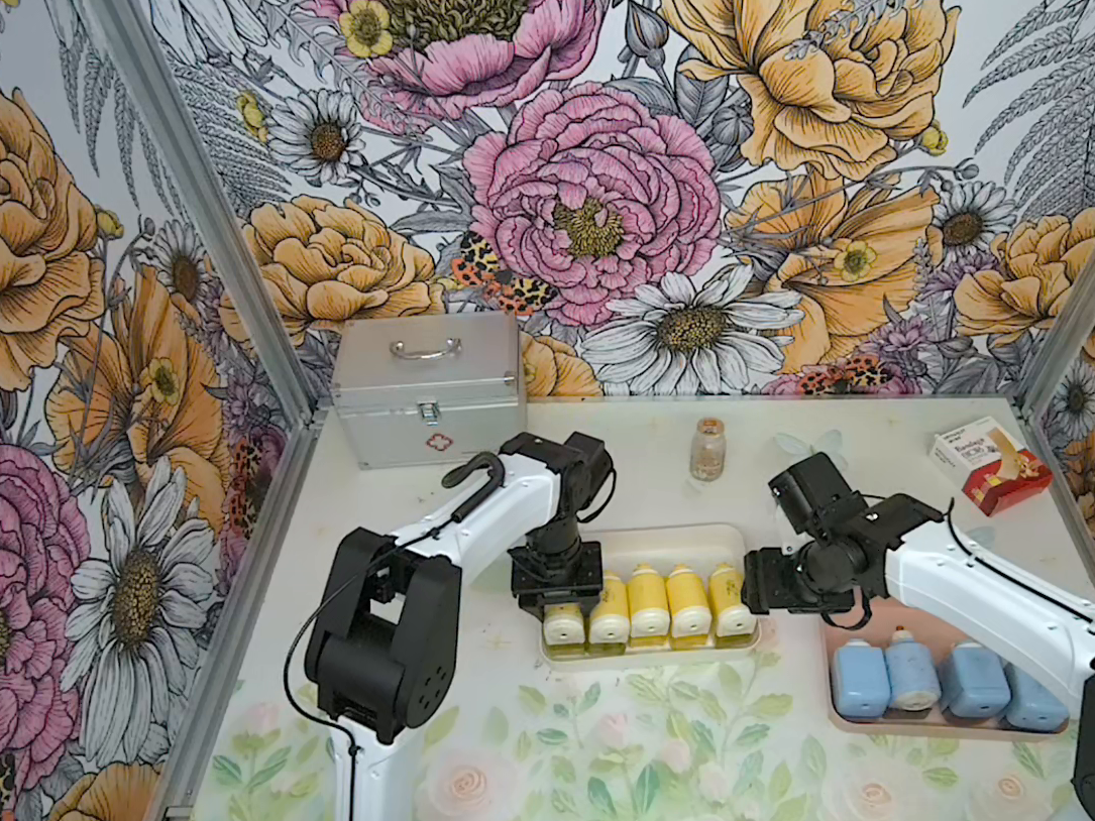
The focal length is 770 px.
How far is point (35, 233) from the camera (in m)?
0.72
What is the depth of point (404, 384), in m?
1.06
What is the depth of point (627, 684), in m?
0.94
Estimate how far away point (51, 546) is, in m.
0.74
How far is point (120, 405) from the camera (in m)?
0.84
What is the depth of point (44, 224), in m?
0.73
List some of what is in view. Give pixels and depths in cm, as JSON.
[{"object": "blue sharpener with white nozzle", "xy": [912, 678], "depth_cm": 84.6}, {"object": "red white cardboard box", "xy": [999, 475], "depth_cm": 109.4}, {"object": "small glass bottle brown cap", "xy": [707, 461], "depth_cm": 111.8}]
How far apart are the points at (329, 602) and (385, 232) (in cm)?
65.8
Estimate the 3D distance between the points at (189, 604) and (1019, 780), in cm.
101.9
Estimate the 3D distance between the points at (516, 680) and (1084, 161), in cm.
96.8
